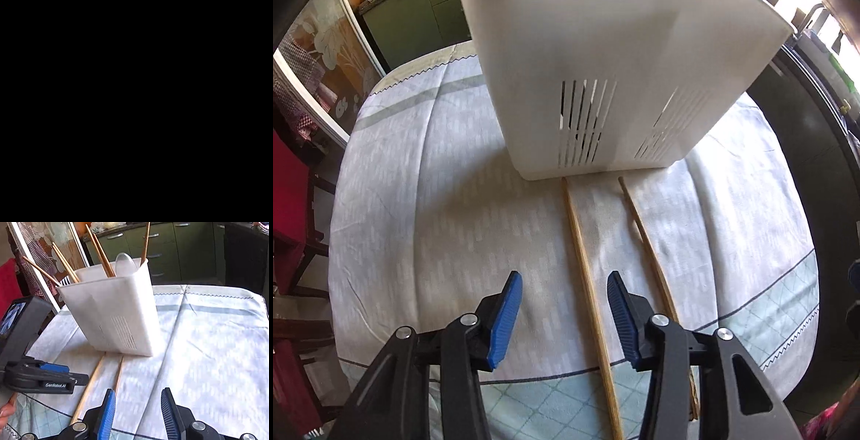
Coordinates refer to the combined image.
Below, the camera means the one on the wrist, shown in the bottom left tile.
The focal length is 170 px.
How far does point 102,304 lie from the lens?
0.793ft

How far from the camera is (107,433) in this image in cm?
8.2

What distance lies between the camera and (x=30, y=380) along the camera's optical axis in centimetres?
14.6

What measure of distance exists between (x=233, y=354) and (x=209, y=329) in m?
0.072

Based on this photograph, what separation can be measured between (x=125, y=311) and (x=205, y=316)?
7.60 inches

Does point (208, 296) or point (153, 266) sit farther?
point (153, 266)

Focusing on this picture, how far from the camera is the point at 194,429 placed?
0.229ft

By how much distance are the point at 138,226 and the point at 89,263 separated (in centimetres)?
61.8

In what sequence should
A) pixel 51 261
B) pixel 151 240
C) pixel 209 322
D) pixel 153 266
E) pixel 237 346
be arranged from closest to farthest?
pixel 237 346, pixel 209 322, pixel 51 261, pixel 151 240, pixel 153 266

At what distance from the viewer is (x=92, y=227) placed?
1.618 metres

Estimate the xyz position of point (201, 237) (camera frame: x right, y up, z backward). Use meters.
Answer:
(0.648, 0.957, -1.429)

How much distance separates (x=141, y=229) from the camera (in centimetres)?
144.1

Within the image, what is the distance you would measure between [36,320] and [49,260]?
108.1 cm

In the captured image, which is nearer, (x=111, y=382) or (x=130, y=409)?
(x=130, y=409)

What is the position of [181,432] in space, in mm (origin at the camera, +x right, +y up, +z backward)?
(23, -48, -70)

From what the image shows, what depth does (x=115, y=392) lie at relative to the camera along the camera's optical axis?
259 mm

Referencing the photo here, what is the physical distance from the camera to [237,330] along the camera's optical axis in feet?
0.959
